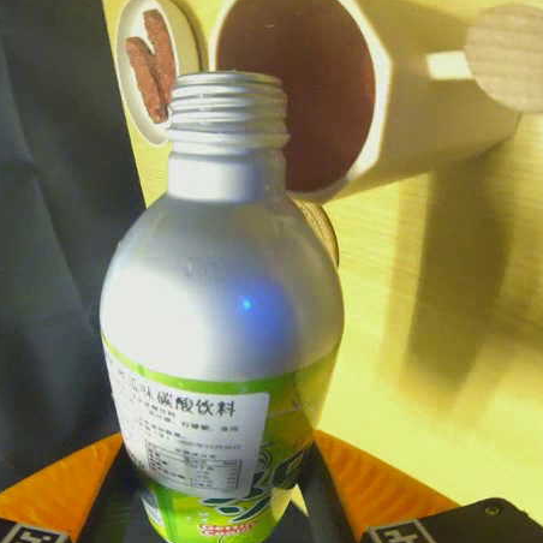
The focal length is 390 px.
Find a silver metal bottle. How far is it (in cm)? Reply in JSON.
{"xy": [220, 298], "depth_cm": 7.7}
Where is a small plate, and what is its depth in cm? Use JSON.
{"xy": [129, 24], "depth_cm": 36.2}
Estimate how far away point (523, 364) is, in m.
0.183
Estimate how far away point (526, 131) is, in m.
0.131
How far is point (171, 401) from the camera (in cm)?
8.5
